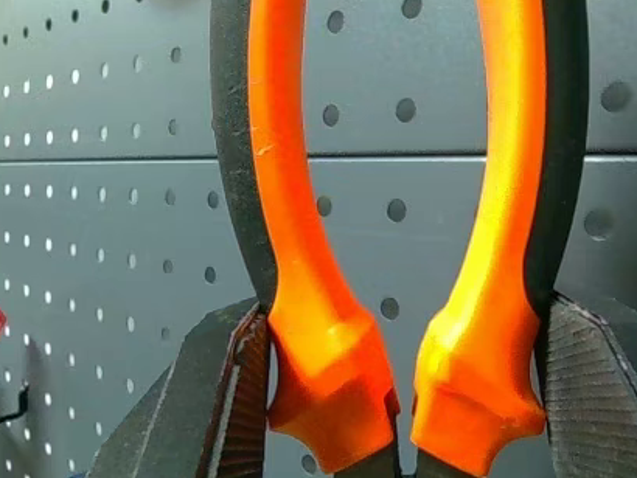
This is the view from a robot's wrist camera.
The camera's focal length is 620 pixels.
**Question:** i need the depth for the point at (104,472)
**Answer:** About 2.5 inches from the camera.

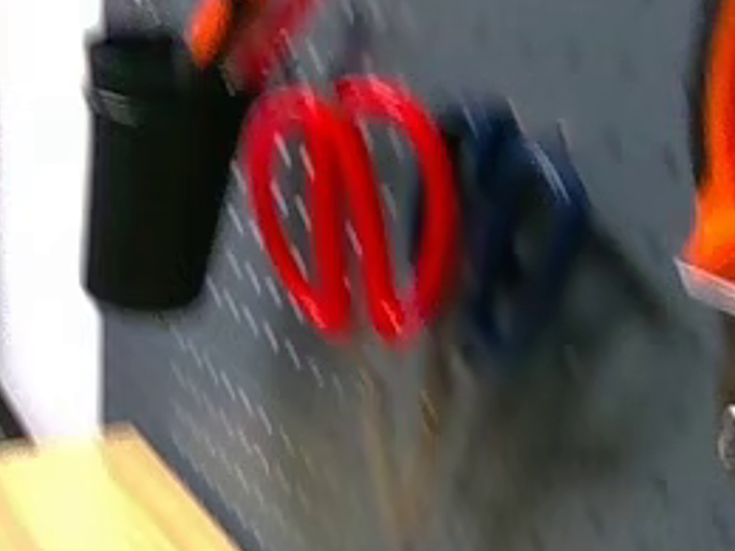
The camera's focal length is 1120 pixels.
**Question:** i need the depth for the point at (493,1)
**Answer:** About 15.5 inches from the camera.

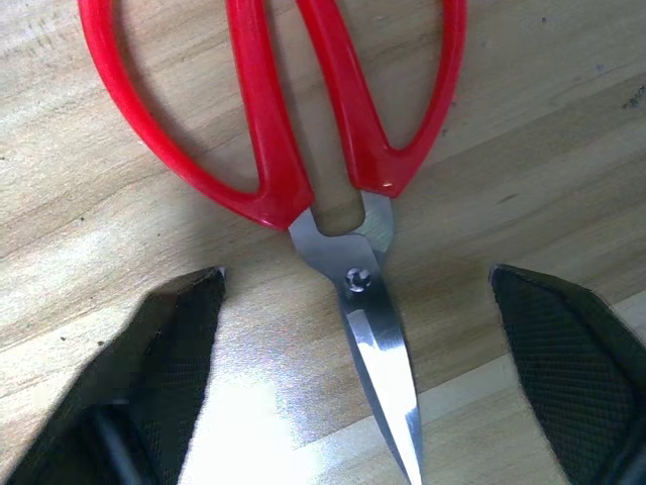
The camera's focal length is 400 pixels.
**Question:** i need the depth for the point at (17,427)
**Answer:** About 4.1 inches from the camera.

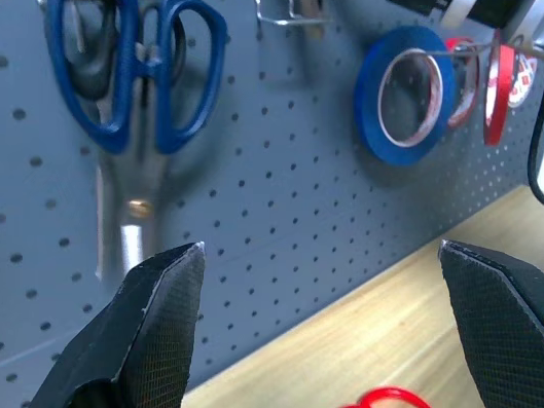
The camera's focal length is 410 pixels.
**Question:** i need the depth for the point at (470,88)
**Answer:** About 16.3 inches from the camera.

